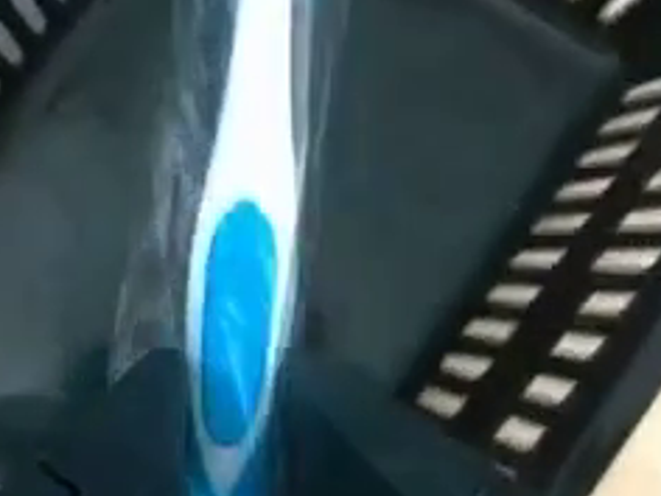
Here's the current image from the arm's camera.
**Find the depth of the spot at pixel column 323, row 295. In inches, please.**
6.3 inches

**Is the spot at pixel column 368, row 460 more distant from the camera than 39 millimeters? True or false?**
true

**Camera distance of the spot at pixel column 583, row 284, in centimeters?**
13.6 centimeters

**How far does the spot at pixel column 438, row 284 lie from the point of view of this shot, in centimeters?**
16.4 centimeters

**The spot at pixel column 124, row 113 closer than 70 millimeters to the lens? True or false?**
false

